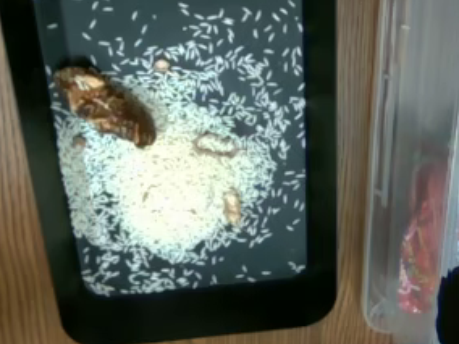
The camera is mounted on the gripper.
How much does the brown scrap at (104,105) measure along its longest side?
Looks like 2.9 in.
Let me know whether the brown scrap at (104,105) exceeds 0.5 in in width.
Yes.
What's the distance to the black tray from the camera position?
Around 15.5 in.
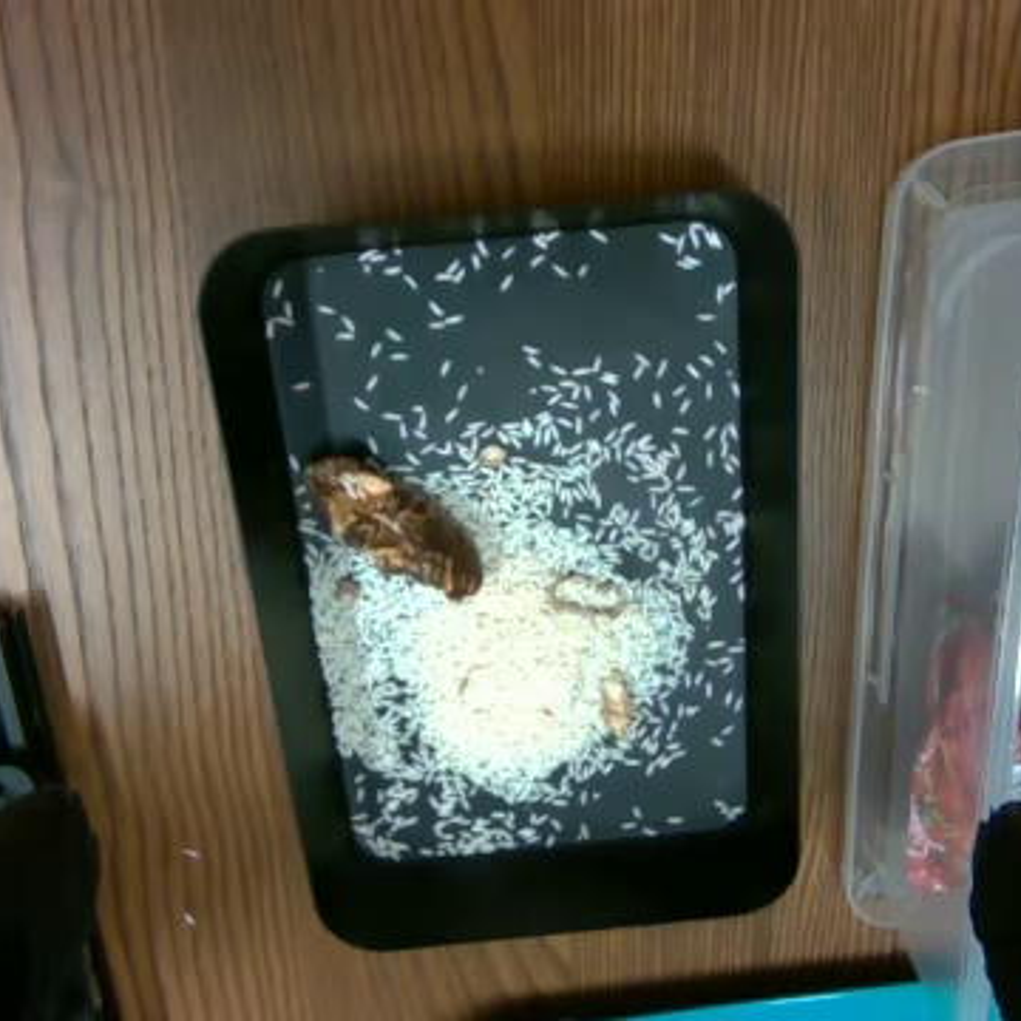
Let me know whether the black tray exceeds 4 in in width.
Yes.
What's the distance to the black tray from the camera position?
Around 15.4 in.
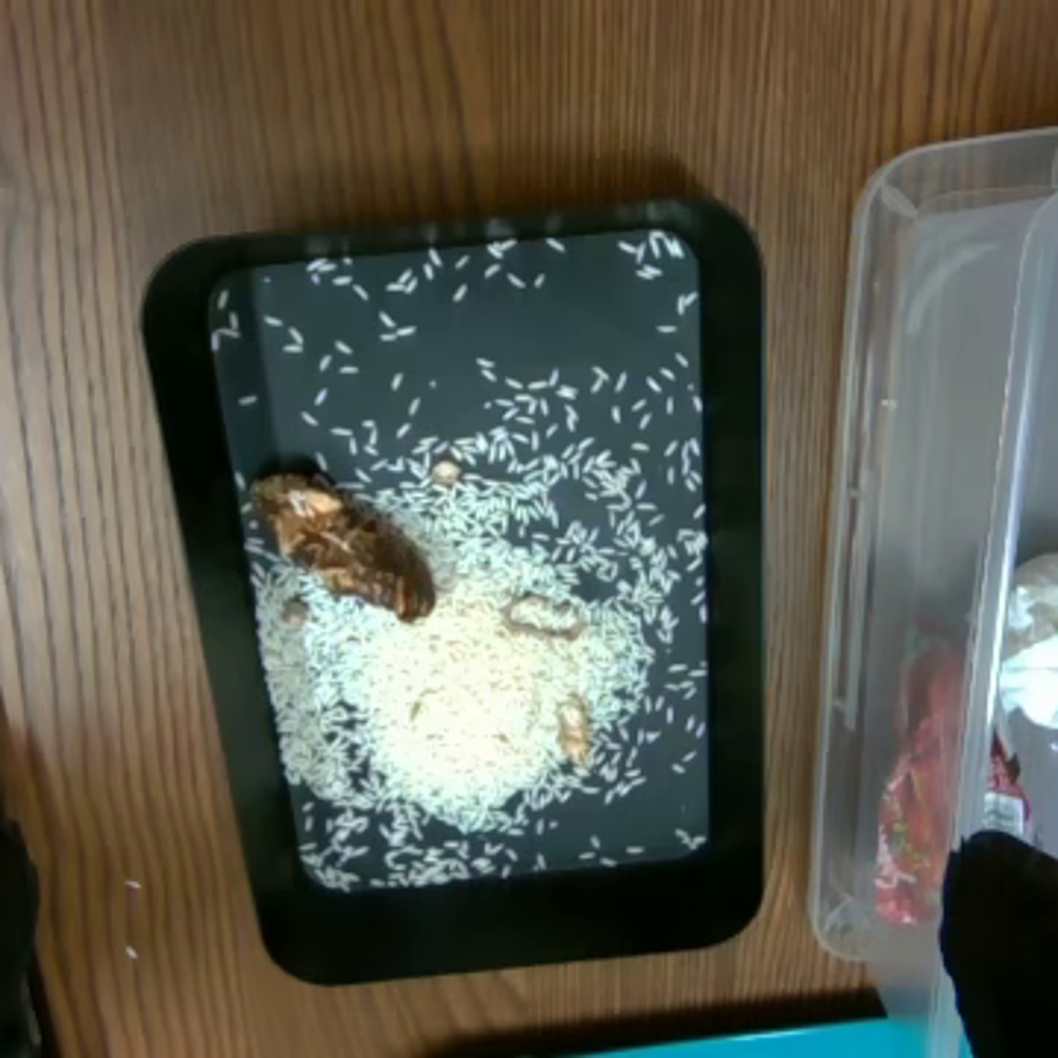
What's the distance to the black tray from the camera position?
Around 15.5 in.
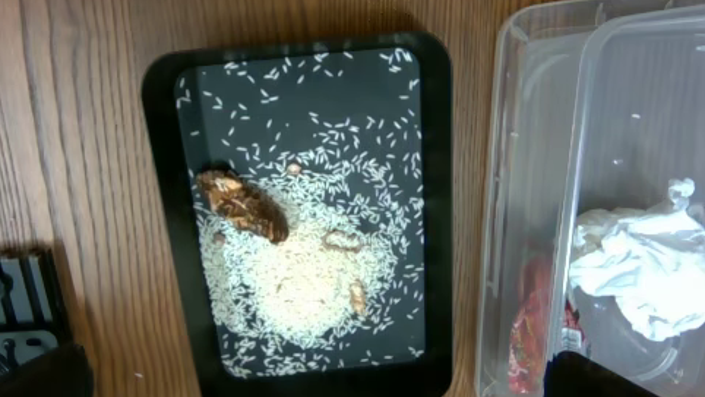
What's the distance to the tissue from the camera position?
Around 12.2 in.
